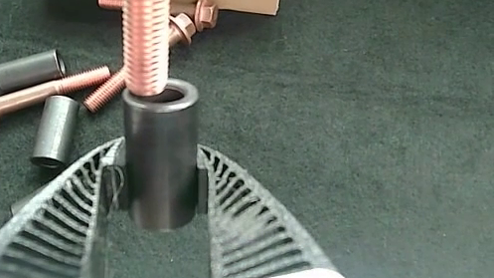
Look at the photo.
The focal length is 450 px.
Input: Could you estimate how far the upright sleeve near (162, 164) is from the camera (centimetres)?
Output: 11.4 cm.
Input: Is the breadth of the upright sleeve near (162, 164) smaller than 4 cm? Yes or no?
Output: Yes.
